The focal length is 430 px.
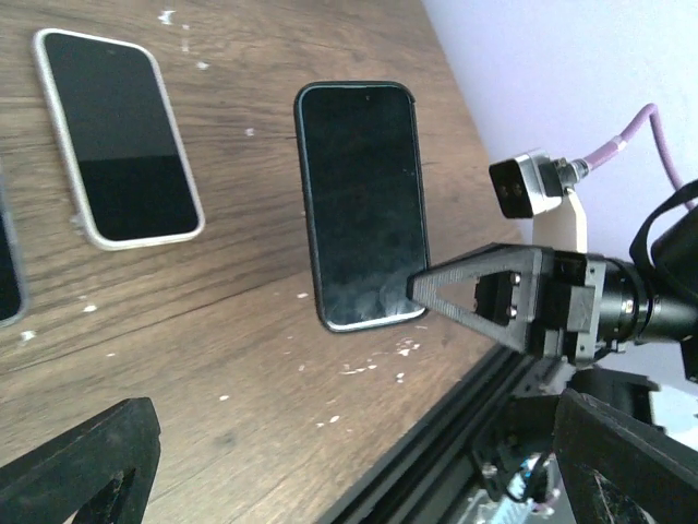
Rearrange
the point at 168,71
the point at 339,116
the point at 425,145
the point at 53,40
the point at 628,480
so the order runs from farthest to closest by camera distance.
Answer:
1. the point at 425,145
2. the point at 168,71
3. the point at 53,40
4. the point at 339,116
5. the point at 628,480

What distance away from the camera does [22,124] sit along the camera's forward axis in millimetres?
257

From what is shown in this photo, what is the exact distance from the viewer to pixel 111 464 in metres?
0.08

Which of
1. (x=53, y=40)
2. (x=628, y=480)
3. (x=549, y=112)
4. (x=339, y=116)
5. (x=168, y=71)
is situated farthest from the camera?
(x=549, y=112)

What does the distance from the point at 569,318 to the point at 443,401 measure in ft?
0.78

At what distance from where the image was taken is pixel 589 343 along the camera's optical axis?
0.24m

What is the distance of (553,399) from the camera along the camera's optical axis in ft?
1.54

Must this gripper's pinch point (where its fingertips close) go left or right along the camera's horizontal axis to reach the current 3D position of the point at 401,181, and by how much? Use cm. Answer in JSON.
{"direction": "right", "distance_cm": 2.9}

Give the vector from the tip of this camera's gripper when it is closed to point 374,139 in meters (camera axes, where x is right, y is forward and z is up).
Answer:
(0.012, 0.160, 0.110)

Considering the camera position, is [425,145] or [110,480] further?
[425,145]

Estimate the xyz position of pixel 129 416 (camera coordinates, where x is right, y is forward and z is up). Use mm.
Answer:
(-44, 84, -30)

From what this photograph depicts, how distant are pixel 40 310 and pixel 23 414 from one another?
5.5 centimetres

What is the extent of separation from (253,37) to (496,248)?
1.030ft

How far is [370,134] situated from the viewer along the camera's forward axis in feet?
0.83

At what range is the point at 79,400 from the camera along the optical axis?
237 millimetres

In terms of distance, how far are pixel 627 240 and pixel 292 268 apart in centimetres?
56.1

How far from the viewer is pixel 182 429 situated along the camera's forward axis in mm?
269

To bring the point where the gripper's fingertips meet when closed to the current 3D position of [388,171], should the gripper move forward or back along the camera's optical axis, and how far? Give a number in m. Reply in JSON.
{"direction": "forward", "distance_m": 0.164}

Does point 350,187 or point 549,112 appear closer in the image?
point 350,187

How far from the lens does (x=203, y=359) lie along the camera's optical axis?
0.29 meters

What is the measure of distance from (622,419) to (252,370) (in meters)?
0.27

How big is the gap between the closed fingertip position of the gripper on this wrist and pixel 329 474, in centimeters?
27.0

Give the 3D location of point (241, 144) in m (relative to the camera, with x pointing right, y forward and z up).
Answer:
(-0.096, 0.367, 0.104)

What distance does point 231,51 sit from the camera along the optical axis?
0.39m

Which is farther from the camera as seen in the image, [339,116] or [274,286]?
[274,286]

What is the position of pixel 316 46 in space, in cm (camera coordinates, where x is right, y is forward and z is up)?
(-4.1, 48.0, 24.7)

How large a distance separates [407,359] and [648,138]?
497 millimetres
